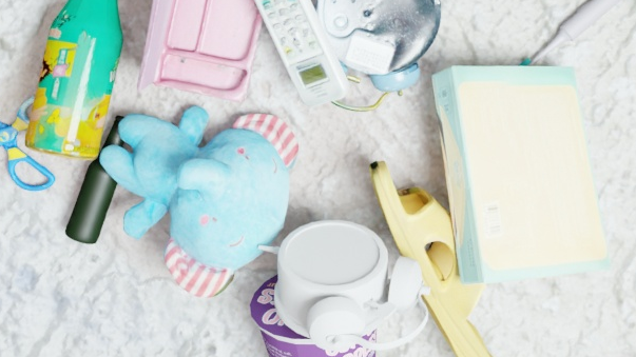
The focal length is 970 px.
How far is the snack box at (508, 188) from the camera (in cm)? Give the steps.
Endpoints: (505, 66), (534, 277)
True size ≈ 19.6 cm
Size in the image = √((534 - 505)² + (277 - 66)²) = 213 px
Distance = focal length · true size / size in the image = 970 · 19.6 / 213 = 89.3 cm
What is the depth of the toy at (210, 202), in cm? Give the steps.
Endpoints: (98, 156), (295, 156)
True size ≈ 18.1 cm
Size in the image = 295 - 98 = 197 px
Distance = focal length · true size / size in the image = 970 · 18.1 / 197 = 89.1 cm
